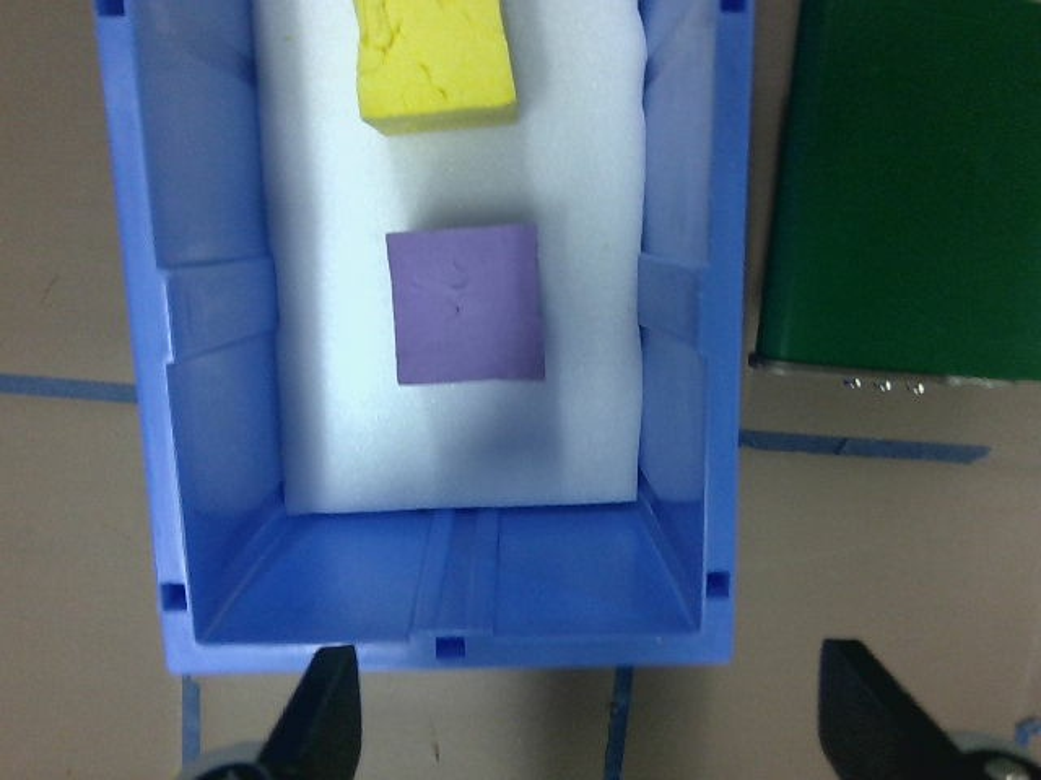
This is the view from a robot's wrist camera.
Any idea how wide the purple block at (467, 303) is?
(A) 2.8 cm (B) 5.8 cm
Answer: (B)
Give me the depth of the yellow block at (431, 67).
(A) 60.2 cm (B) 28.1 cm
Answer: (B)
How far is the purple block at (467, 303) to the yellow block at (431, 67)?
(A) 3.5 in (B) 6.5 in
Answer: (A)
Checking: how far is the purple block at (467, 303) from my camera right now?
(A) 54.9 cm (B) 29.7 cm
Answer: (B)
